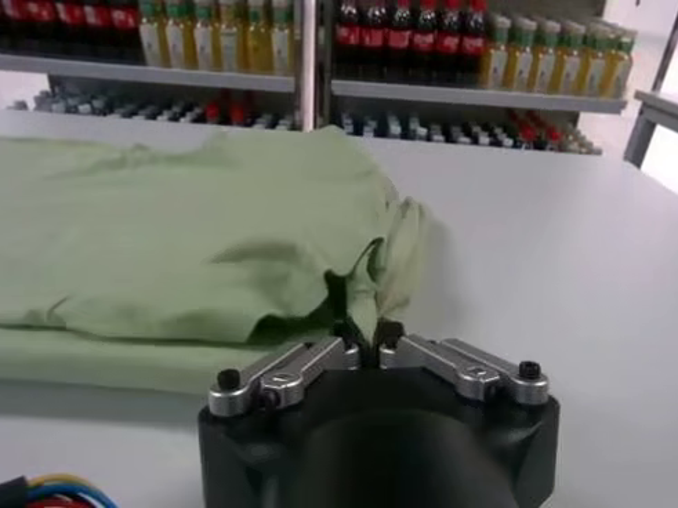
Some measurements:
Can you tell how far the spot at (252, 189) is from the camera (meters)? 0.385m.
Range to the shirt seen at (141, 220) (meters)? 0.334m.
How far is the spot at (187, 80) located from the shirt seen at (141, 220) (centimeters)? 111.0cm.
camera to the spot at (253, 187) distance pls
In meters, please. 0.388m.
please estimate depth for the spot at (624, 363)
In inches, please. 9.4in.
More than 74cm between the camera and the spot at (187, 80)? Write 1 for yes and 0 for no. 1
